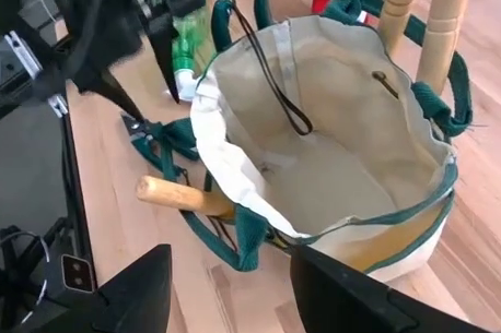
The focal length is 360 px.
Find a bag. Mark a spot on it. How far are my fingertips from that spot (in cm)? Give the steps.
Where the fingertips would meet: at (238, 256), depth ≈ 10.9 cm
Bag: at (339, 189), depth ≈ 34.6 cm
Forward = object depth - fingertip depth = 34.6 - 10.9 = 23.7 cm
Right of the fingertips ≈ 12.2 cm
Down from the fingertips ≈ -2.6 cm
Total distance = sqrt(forward^2 + right^2 + down^2) = sqrt(23.7^2 + 12.2^2 + (-2.6)^2) = 26.8 cm
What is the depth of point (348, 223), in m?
0.194
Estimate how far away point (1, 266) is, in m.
1.688
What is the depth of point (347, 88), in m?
0.290
